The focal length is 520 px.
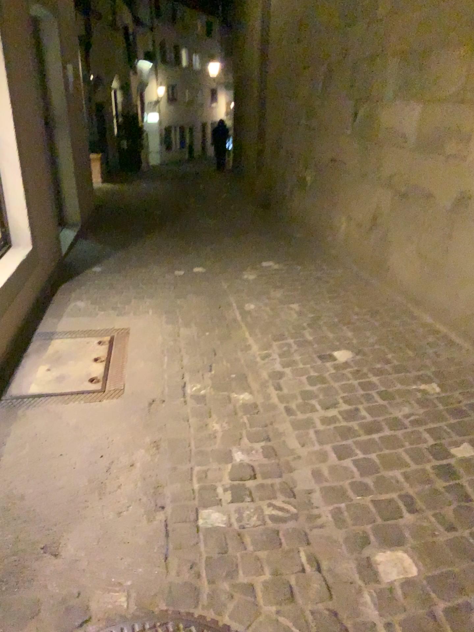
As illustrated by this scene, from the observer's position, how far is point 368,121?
430 cm

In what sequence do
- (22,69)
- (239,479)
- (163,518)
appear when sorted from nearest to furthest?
(163,518), (239,479), (22,69)

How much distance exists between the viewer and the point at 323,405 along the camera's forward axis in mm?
2447

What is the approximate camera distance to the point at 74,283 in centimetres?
405

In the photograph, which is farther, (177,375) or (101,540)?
(177,375)

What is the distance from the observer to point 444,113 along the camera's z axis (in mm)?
3150

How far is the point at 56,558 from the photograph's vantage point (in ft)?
5.34

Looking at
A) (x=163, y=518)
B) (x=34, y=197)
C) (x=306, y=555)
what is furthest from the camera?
(x=34, y=197)

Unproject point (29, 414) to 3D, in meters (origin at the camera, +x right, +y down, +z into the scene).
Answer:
(-0.93, 0.47, 2.35)

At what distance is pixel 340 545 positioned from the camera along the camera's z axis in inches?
66.4

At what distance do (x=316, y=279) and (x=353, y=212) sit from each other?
841 millimetres

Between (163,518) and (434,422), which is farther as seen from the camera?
(434,422)

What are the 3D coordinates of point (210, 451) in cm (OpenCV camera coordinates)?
(-11, 58, 213)

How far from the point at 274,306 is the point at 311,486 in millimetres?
1843

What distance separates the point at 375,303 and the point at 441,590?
2.27 meters

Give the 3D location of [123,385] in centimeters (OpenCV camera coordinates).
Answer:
(-56, 38, 260)

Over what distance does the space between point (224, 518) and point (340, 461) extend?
21.3 inches

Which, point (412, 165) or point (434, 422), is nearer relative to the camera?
point (434, 422)

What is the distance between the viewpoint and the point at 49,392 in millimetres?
2521

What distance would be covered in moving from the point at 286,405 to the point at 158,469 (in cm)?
72

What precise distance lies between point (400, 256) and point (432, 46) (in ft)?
4.47

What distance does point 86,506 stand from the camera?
183 cm

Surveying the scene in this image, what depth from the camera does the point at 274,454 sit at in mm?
2127
